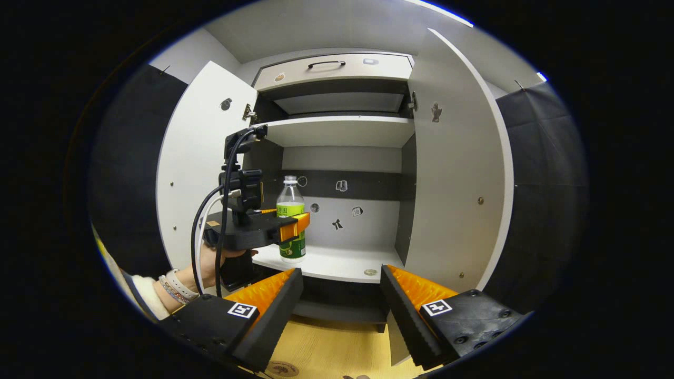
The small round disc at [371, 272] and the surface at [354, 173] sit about 399 mm from each other.
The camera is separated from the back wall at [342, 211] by 640 mm.
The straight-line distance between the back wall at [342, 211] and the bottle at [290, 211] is 370 mm.
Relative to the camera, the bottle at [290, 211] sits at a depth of 287 mm.
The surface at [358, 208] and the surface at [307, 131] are 359 mm apart.
